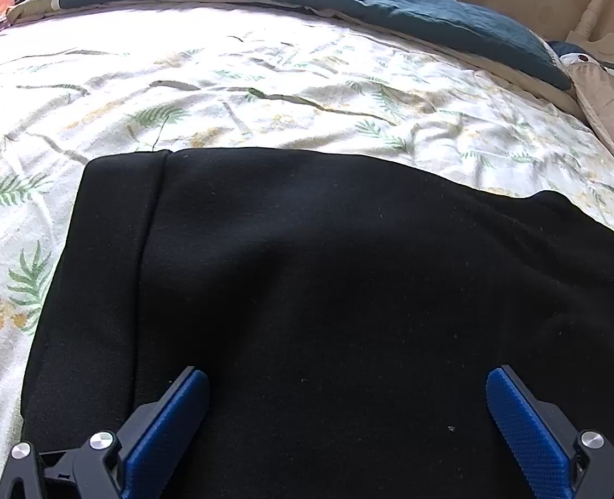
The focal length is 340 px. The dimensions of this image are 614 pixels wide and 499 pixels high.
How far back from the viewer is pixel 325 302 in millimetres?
114

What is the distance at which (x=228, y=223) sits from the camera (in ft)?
0.42

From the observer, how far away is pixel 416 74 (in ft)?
1.36

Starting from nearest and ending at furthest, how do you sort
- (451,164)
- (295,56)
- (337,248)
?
1. (337,248)
2. (451,164)
3. (295,56)

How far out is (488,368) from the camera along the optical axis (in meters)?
0.11

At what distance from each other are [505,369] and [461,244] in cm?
6.2

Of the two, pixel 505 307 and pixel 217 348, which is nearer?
pixel 217 348

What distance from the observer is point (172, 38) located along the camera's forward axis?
35.4 cm

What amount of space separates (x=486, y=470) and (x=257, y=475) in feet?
0.25

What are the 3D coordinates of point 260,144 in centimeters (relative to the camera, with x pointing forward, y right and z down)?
(20.6, -3.1, -6.6)

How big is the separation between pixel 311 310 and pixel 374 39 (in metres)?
0.57

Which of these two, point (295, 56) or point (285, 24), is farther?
point (285, 24)

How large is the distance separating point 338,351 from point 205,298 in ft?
0.15

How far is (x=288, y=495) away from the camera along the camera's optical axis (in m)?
0.08

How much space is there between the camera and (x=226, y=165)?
14.6 centimetres

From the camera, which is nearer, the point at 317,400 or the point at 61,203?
the point at 317,400

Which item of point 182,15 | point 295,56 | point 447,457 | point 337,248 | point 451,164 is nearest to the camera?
point 447,457

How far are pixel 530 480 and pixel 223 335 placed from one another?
0.10 m

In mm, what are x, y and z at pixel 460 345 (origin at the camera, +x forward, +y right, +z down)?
(113, 57, 36)

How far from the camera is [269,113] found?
0.779 feet

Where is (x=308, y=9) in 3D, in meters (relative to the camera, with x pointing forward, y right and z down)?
(0.564, -0.014, -0.491)

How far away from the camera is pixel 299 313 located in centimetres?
11.1

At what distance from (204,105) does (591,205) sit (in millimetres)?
404
